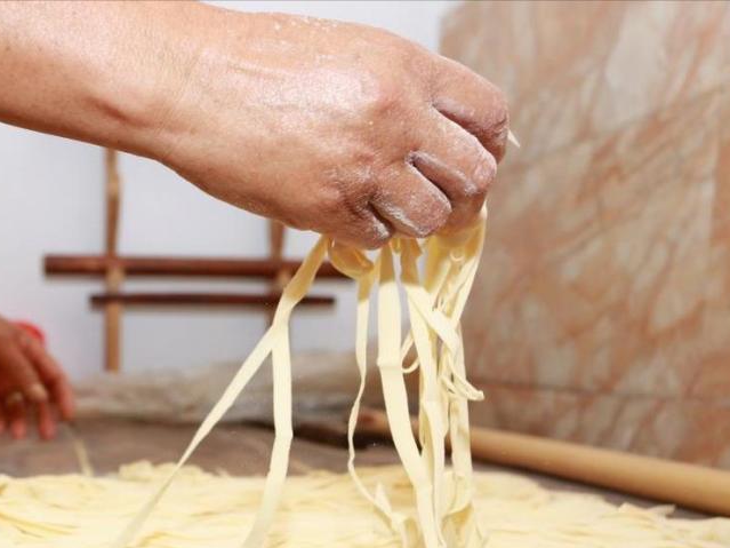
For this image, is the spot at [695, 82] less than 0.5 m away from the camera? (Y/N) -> N
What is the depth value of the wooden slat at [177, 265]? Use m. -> 1.51 m, roughly.
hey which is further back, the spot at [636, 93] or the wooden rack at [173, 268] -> The wooden rack at [173, 268] lies farther out.
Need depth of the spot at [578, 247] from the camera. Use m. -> Roughly 1.03 m from the viewpoint.
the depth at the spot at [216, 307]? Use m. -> Around 1.54 m.
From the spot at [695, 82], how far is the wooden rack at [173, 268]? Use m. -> I'd say 0.74 m.
